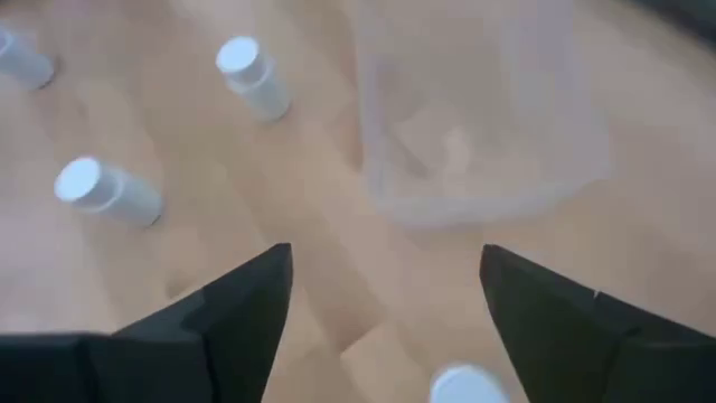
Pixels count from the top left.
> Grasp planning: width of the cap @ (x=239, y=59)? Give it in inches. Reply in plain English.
I'd put it at 1.3 inches.
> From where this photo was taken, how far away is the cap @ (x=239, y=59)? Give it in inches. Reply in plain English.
11.1 inches, roughly.
